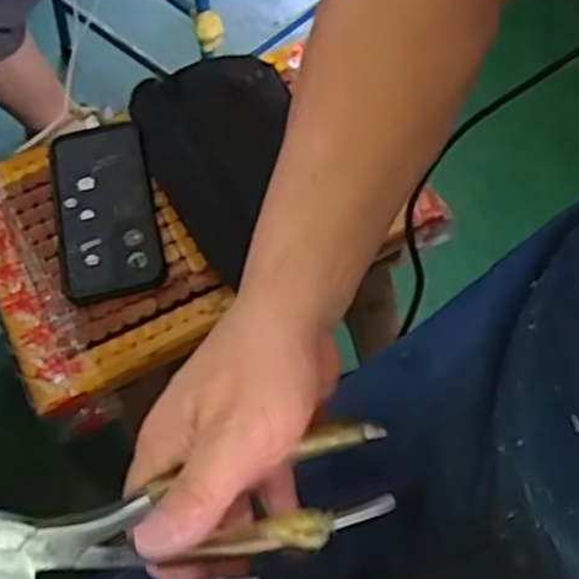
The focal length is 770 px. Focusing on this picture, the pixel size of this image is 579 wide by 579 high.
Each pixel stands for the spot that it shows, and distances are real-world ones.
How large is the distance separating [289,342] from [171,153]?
367 mm

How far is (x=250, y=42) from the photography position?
4.851 feet

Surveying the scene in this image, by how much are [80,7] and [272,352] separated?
1.17m

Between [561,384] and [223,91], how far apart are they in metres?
0.41

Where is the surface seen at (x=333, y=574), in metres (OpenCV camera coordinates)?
(0.023, 0.145, 0.394)

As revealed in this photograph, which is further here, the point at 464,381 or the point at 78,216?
the point at 78,216

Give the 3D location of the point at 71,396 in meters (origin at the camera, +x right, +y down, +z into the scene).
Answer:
(-0.159, 0.078, 0.574)

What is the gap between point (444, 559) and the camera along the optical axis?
408 millimetres

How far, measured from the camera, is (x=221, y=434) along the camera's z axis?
0.30 m

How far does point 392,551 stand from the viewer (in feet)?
1.32

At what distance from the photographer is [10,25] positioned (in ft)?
3.12

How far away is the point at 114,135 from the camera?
2.227 ft

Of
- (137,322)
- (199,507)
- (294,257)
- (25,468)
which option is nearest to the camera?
(199,507)

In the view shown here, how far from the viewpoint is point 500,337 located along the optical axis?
430 millimetres

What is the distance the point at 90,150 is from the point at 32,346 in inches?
7.11

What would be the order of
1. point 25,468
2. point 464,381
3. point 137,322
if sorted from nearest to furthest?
1. point 464,381
2. point 137,322
3. point 25,468

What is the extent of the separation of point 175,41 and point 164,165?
875 mm

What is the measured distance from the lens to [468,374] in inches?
17.06

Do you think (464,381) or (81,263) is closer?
(464,381)

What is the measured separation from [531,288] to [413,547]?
15.5cm

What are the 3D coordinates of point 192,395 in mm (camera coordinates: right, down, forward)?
(-39, 43, 315)

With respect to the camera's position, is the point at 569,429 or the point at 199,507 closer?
the point at 199,507

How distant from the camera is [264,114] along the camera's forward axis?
2.164ft
